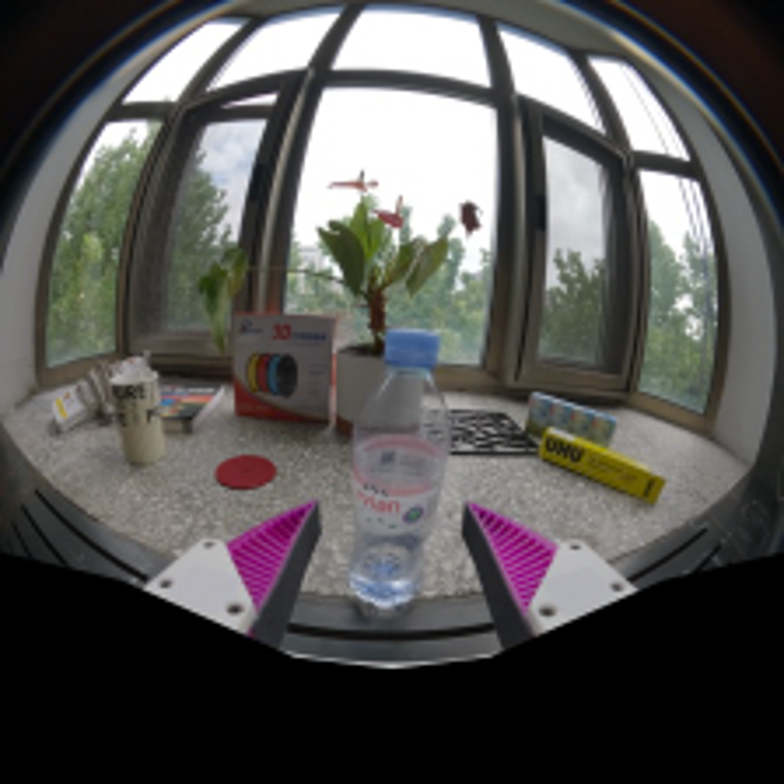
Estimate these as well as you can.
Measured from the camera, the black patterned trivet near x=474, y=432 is 61 cm away.
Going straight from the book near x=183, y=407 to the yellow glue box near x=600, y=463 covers 78 cm.
